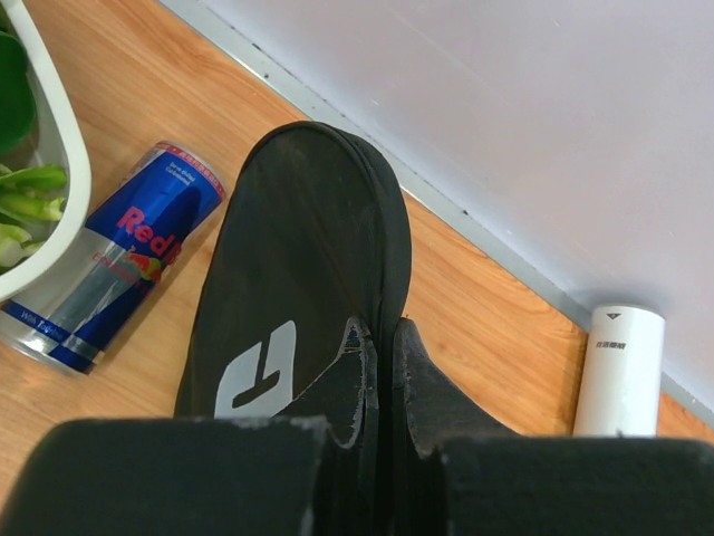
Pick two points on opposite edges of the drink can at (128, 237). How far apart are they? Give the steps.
True size ≈ 13.3 cm
Edges: (31, 357), (195, 155)
Size in the image = √((195 - 31)² + (357 - 155)²) = 260 px
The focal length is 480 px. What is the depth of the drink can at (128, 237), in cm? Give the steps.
Depth = focal length × true size / size in the image = 480 × 13.3 / 260 = 24.6 cm
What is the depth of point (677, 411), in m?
0.53
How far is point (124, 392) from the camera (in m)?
0.28
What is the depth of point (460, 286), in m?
0.42
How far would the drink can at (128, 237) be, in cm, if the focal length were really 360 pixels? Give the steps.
Depth = focal length × true size / size in the image = 360 × 13.3 / 260 = 18.4 cm
